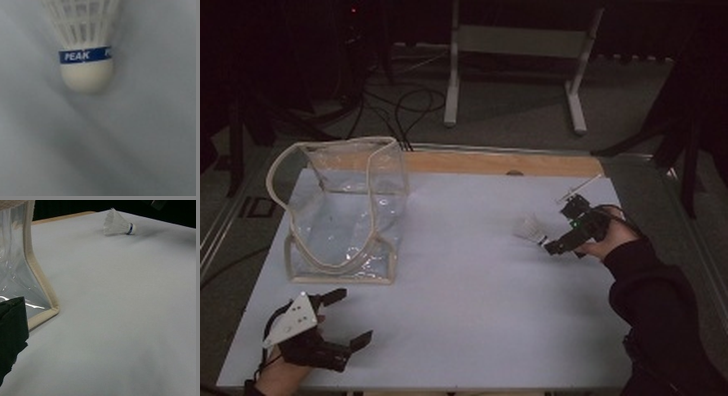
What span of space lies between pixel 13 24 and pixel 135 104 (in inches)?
3.10

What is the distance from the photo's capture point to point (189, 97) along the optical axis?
179 millimetres

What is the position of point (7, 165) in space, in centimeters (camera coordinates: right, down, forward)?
(-4.7, 3.6, 16.3)

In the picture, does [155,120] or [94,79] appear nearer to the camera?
[94,79]

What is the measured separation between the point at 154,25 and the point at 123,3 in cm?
2.1

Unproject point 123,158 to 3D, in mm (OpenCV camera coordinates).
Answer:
(13, 32, 171)

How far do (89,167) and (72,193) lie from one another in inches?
0.65

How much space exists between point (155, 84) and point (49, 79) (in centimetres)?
5.7

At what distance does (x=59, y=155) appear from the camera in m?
0.17

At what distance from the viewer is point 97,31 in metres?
0.14

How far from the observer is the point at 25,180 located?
0.537 ft

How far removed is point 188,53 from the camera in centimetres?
18.1

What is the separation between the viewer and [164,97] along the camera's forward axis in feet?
0.58

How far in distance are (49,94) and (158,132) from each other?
0.06 m

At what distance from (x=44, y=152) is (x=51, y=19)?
6.9cm

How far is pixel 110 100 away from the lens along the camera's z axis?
0.568ft

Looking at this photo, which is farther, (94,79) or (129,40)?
(129,40)

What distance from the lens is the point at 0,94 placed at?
0.17 meters

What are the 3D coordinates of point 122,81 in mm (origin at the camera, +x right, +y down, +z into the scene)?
(12, -9, 175)

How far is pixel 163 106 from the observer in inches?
6.95
